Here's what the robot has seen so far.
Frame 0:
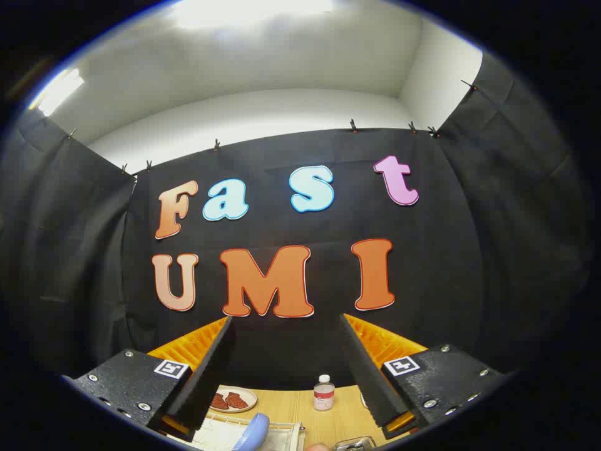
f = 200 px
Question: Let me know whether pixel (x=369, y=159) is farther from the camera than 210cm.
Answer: nope

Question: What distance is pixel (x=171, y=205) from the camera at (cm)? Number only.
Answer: 89.6

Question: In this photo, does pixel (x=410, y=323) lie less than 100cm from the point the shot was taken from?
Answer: yep

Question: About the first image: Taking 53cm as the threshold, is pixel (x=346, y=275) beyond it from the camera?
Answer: yep

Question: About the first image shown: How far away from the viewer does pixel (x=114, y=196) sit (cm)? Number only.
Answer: 80.5

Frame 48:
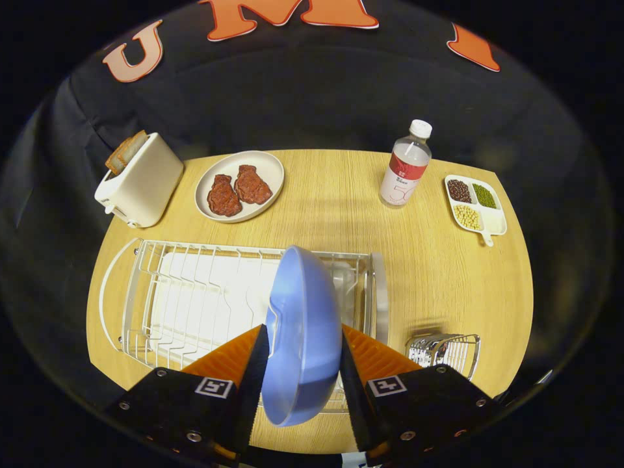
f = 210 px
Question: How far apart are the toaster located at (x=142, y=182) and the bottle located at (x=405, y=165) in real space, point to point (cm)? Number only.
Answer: 47.8

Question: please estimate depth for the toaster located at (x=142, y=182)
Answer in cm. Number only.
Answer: 31.7

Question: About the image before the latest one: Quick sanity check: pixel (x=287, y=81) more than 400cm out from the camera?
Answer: nope

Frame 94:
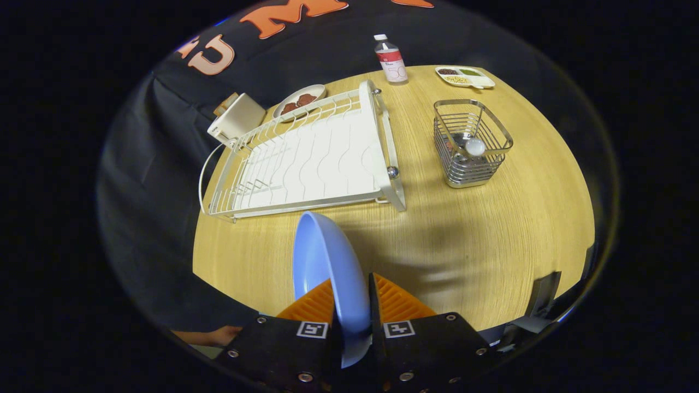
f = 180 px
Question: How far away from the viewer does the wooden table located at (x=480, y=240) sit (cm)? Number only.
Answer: 19.2

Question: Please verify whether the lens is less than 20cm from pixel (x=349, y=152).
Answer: nope

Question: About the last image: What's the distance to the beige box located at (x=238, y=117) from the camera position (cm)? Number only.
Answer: 41.8

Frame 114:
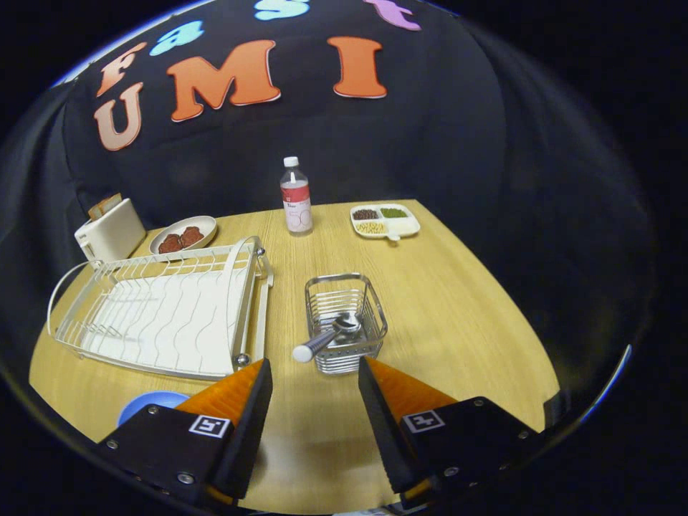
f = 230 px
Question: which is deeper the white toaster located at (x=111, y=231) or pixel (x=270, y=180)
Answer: pixel (x=270, y=180)

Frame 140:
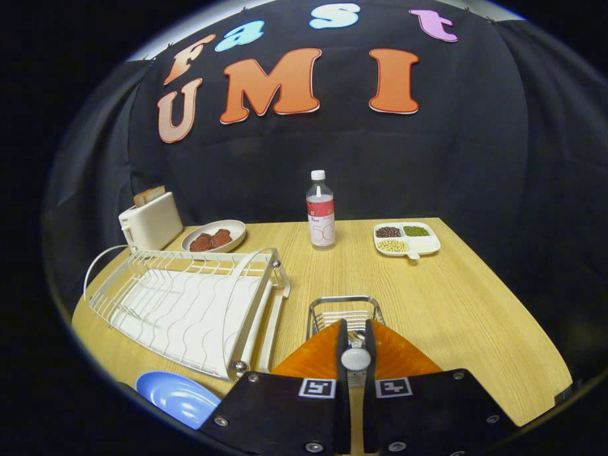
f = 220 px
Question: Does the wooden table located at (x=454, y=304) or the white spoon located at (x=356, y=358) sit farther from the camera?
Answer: wooden table

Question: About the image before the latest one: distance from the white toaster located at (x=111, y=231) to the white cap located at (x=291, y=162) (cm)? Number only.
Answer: 49.8

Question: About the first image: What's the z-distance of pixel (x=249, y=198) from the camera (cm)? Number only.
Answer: 84.8

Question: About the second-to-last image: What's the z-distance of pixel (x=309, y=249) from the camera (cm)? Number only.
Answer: 47.0

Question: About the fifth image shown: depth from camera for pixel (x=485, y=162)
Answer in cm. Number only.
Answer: 46.4

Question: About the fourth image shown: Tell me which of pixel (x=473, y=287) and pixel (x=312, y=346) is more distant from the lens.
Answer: pixel (x=473, y=287)

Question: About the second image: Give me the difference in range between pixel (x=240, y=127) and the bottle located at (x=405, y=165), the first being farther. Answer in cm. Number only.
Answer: 23.1

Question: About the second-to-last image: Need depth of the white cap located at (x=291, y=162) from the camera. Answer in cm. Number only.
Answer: 41.0

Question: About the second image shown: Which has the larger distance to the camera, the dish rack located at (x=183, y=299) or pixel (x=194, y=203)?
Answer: pixel (x=194, y=203)

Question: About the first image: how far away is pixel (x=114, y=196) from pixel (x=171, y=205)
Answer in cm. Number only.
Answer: 41.7

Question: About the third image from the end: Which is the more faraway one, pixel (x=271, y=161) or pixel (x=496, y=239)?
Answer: pixel (x=271, y=161)

